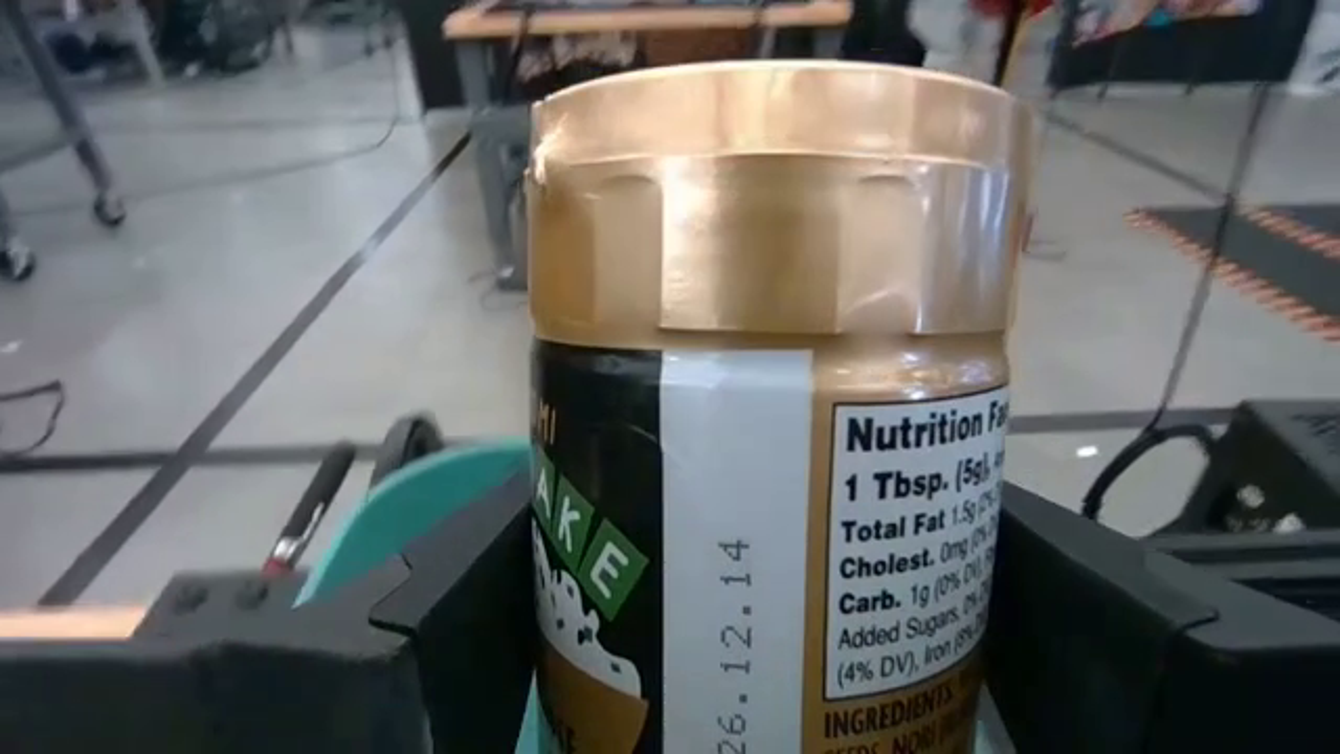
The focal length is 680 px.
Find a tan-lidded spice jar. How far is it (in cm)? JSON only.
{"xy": [765, 398], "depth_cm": 6.4}
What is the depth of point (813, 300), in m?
0.064
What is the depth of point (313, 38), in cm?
500.4
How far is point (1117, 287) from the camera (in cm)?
226.0
